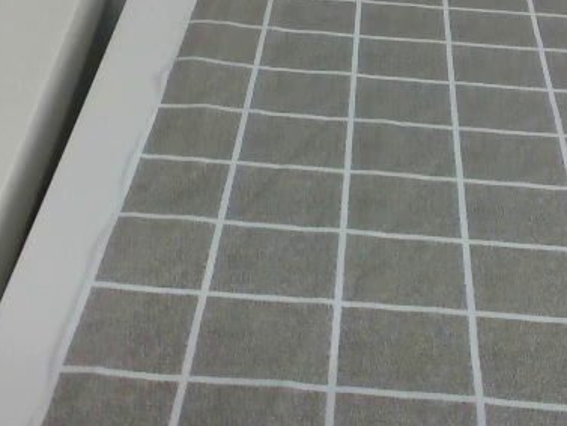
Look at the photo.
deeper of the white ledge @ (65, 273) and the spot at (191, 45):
spot at (191, 45)
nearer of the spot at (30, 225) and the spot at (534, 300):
spot at (534, 300)
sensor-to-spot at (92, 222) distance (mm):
365
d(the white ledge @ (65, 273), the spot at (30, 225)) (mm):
56
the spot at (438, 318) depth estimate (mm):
326
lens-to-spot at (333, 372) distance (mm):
307
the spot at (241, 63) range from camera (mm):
459
